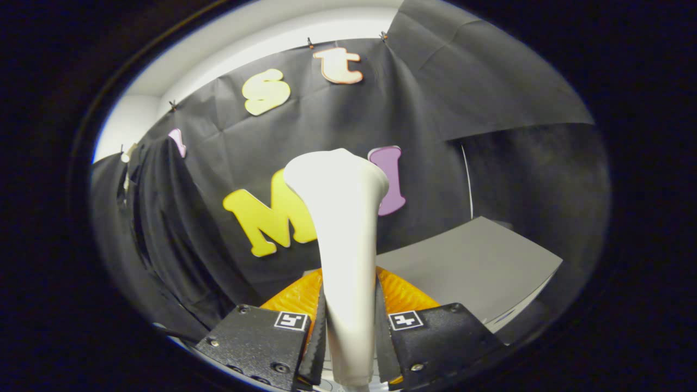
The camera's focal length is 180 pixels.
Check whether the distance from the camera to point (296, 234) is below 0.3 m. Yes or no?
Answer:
No.
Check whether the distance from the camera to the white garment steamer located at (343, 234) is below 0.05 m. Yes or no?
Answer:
No.
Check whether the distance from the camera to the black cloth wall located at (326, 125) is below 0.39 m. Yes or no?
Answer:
No.
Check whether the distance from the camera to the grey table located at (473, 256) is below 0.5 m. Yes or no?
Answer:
Yes.
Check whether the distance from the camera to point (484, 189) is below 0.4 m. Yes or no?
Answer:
No.
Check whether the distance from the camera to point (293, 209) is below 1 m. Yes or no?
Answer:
Yes.
